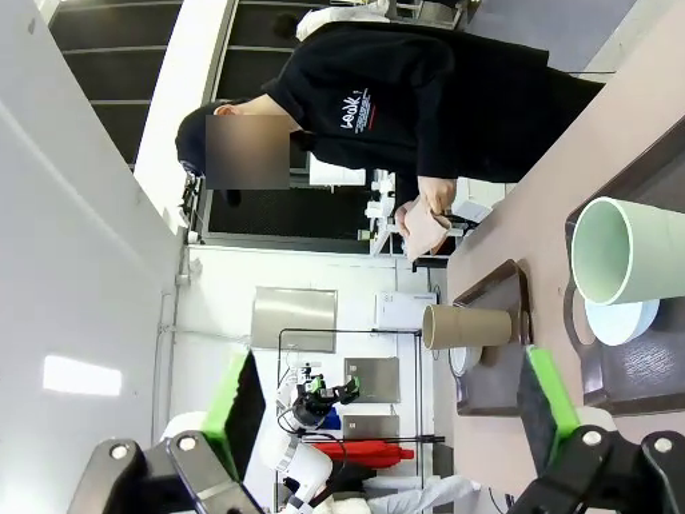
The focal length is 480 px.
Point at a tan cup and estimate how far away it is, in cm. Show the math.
Pixel: (449, 326)
Endpoints: (466, 309), (466, 346)
Size in the image = 346 − 309 = 37 px
Physical size ≈ 6.9 cm
Depth = focal length × physical size ÷ size in the image = 480 × 6.9 ÷ 37 = 89.5 cm
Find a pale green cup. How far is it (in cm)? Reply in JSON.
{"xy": [636, 252], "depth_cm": 31.6}
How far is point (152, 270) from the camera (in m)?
3.213
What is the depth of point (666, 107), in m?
0.483
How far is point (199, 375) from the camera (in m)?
3.797
